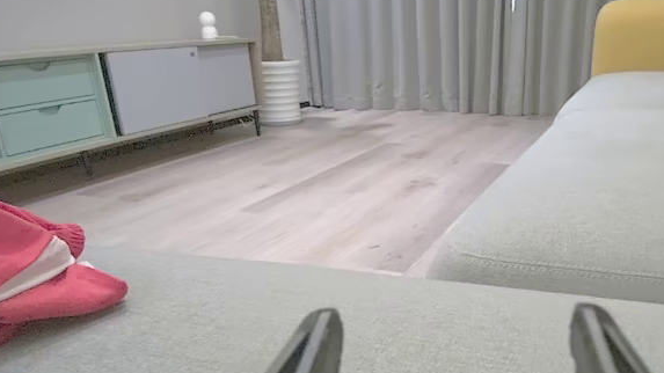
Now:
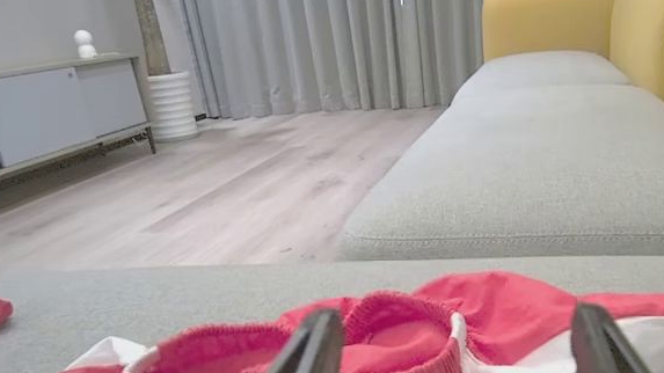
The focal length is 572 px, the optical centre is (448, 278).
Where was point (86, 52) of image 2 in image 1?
[208, 33]
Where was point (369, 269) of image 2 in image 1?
[481, 296]
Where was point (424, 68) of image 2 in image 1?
[527, 77]
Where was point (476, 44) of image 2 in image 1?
[584, 57]
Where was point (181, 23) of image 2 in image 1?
[297, 13]
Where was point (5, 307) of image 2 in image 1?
[120, 287]
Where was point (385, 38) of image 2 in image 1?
[491, 43]
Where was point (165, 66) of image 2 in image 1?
[278, 53]
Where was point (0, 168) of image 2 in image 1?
[119, 135]
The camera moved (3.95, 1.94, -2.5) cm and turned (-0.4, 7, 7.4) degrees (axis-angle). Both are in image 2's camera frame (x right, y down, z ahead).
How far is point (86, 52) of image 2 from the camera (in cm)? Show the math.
In image 1: (208, 33)
Lens distortion: small
Corrected for the turn = (208, 33) rotated by (0.4, -7, -7.4) degrees = (87, 52)
Disparity in x = 87 − 86 = 1 px, too small to triangulate
Estimated depth ≈ 276.7 cm
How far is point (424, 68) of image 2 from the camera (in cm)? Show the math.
In image 1: (527, 77)
Lens distortion: small
Corrected for the turn = (527, 77) rotated by (0.4, -7, -7.4) degrees = (430, 70)
Disparity in x = 430 − 424 = 6 px, too small to triangulate
Estimated depth ≈ 363.9 cm
